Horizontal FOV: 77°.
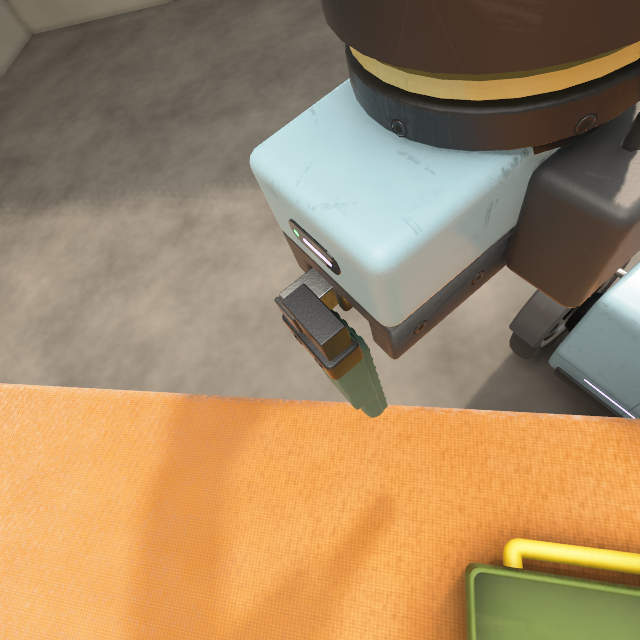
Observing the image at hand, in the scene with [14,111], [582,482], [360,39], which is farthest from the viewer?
[14,111]

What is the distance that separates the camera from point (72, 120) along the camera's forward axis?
2.20m

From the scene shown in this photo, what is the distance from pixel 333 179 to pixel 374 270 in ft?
0.07

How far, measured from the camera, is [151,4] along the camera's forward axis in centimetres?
259.7

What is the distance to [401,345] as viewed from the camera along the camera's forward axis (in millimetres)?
105

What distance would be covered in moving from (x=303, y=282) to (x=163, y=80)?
8.356ft

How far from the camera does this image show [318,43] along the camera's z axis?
1.97 metres

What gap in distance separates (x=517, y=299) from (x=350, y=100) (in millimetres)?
1206

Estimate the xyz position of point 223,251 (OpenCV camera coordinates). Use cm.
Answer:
(-36.1, -25.6, 151.1)

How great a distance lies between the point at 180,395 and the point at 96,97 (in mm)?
2500

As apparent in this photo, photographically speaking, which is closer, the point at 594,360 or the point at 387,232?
the point at 387,232

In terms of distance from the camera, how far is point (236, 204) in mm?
1607

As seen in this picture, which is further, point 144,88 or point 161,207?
point 144,88

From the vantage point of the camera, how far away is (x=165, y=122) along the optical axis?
1.98 metres

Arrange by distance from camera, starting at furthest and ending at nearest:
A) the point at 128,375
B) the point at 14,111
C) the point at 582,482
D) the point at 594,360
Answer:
the point at 14,111
the point at 128,375
the point at 594,360
the point at 582,482

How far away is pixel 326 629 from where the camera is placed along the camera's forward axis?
30.7cm

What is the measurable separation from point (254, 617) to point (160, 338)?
120.0cm

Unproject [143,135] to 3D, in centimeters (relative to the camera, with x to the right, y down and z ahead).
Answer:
(-86.3, -90.2, 197.6)

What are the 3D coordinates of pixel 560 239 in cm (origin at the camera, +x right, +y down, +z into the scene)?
(5.2, -1.7, 8.7)

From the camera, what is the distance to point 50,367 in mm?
1458

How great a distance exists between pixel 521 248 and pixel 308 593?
1.074 feet

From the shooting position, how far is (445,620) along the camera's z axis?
29.3 centimetres

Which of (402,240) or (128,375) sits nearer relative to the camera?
(402,240)
